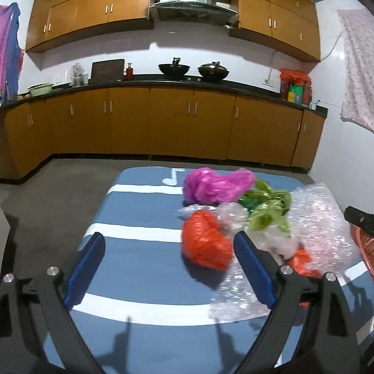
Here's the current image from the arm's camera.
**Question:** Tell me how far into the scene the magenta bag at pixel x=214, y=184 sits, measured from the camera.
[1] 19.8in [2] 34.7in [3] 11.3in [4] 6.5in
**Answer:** 3

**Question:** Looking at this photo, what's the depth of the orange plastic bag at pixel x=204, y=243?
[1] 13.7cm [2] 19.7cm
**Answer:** 2

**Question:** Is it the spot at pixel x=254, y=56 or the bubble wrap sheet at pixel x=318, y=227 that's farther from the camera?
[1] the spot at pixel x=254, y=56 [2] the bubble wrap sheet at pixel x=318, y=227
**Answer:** 1

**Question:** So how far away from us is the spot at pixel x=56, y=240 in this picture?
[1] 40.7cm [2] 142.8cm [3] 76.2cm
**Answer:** 3

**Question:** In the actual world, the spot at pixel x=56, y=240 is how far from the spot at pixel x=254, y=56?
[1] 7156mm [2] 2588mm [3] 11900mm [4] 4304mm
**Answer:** 2

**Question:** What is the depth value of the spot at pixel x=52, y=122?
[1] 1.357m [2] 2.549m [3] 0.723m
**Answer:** 1

